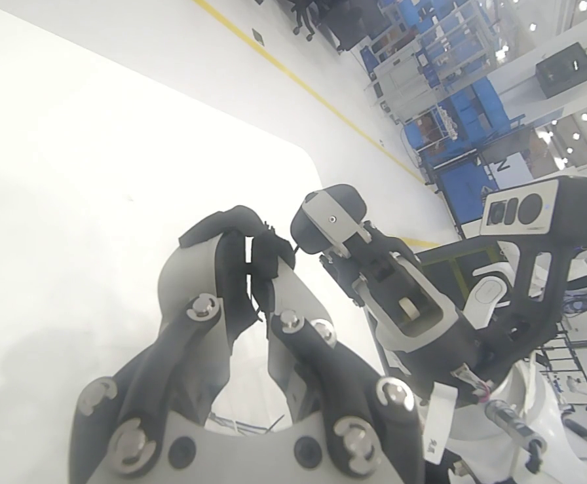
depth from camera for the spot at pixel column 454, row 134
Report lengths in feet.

approx. 19.3 feet

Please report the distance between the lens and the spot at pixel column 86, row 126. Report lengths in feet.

approx. 0.9 feet

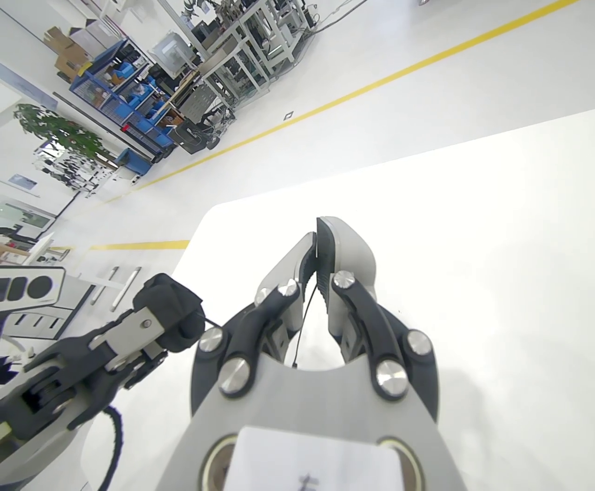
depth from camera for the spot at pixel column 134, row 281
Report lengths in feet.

approx. 7.2 feet

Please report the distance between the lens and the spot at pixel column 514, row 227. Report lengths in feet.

approx. 0.8 feet

